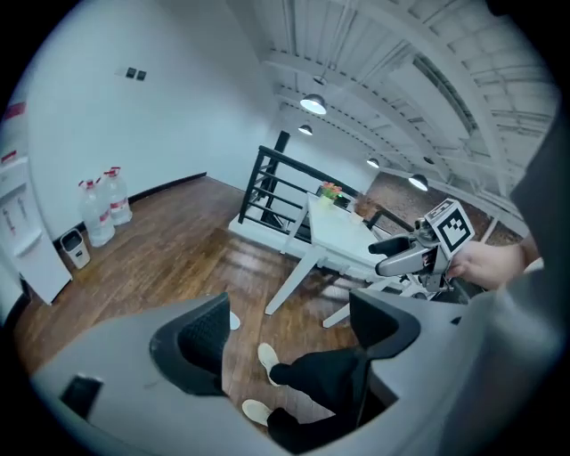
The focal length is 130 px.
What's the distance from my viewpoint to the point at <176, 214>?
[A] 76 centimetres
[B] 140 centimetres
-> B
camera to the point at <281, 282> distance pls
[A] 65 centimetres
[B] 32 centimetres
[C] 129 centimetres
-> C
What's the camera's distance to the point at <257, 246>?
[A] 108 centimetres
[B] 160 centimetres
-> B
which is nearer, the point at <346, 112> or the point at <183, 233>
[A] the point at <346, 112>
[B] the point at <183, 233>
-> B
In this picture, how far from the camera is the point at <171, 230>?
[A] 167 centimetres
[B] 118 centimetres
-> B
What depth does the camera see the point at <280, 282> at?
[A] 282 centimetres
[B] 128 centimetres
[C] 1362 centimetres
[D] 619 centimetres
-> B
